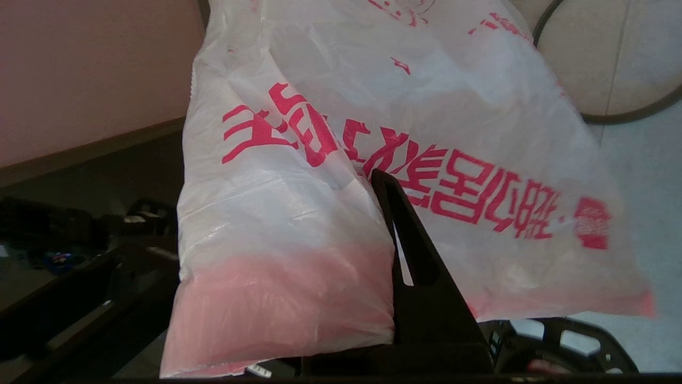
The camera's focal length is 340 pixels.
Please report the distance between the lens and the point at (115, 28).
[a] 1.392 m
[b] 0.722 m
[b]
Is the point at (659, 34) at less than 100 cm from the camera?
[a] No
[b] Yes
[b]
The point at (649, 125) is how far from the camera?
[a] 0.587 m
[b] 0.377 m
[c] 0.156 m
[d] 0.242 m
[a]
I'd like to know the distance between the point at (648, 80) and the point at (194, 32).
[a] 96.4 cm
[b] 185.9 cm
[a]
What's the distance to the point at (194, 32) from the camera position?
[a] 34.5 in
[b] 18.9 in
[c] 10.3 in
[a]
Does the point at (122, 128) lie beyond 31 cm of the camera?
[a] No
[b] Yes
[b]
